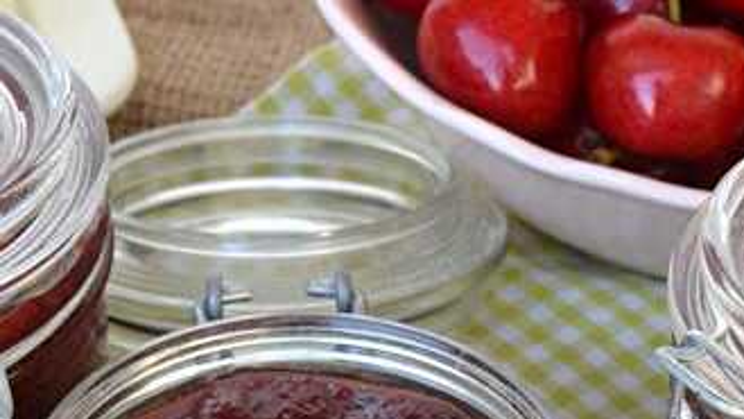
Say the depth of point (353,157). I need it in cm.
58.7 cm

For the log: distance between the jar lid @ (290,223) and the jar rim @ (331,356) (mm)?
112 mm

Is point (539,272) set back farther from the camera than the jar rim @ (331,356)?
Yes

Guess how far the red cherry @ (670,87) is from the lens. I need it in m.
0.508 m

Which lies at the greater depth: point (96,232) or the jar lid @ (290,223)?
The jar lid @ (290,223)

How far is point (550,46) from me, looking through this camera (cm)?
51.8 cm

